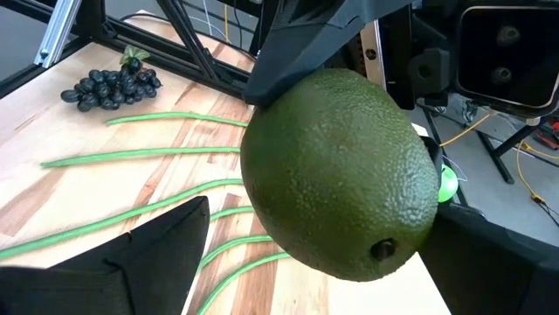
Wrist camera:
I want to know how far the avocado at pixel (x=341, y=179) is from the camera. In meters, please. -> 0.072 m.
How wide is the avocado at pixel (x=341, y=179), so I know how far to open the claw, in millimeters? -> 53 mm.
